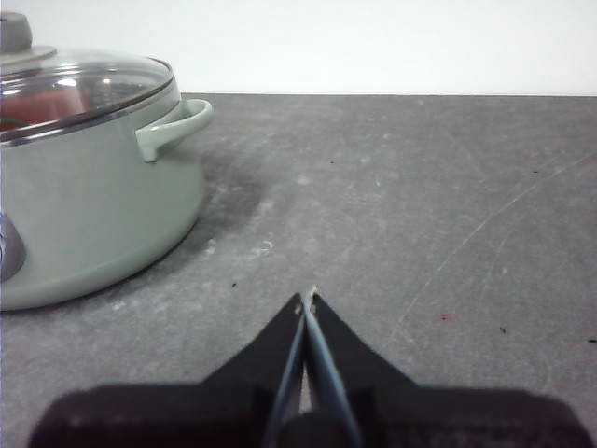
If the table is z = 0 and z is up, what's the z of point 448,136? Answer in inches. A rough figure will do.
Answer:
0 in
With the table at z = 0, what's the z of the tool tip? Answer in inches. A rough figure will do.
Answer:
5 in
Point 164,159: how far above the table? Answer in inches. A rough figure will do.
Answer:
4 in
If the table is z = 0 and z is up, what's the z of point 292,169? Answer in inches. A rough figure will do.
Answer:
0 in
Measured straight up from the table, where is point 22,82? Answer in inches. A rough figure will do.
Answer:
6 in
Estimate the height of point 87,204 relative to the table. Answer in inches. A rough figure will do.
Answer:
3 in
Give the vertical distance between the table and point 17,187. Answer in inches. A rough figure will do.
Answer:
4 in
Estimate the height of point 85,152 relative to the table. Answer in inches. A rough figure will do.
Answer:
5 in
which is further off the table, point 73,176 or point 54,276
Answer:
point 73,176
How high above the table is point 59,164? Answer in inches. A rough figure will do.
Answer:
5 in
